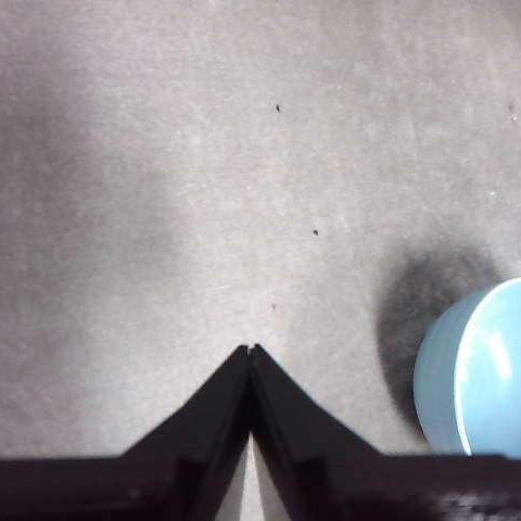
Along the approach direction, how far is the blue bowl @ (513, 380) past the fingertips? Answer in cm. Answer: 16.4
how far is the blue bowl @ (513, 380) off the gripper centerline, left or right? Answer in cm. Positive means right. Answer: 16.8
